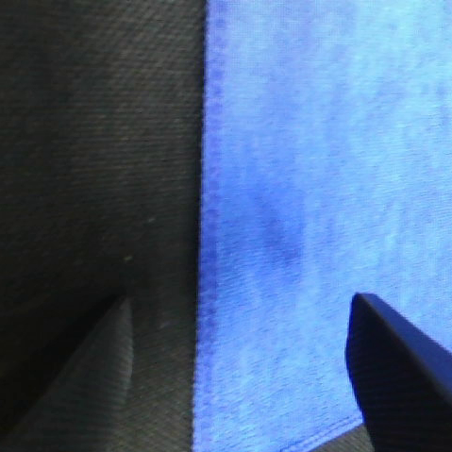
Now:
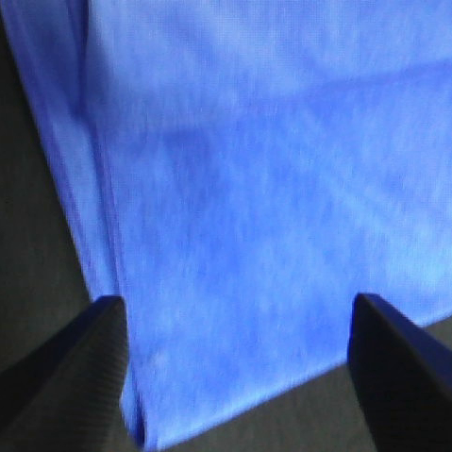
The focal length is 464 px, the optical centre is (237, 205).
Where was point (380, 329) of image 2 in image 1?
on the gripper
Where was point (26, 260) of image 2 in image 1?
out of view
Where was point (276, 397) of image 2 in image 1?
out of view
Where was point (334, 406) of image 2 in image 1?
out of view
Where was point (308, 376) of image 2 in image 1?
out of view
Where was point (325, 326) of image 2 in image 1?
out of view
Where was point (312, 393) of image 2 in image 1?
out of view
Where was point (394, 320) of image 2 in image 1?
on the gripper
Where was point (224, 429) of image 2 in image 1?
out of view
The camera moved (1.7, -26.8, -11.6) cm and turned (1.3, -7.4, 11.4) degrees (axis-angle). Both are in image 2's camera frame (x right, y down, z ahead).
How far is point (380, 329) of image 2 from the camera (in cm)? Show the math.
Same point in image 1: it moves with the camera, so can't triangulate
Depth ≈ 9.9 cm
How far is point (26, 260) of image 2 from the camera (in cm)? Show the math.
Same point in image 1: out of view, so can't triangulate
Depth ≈ 18.0 cm
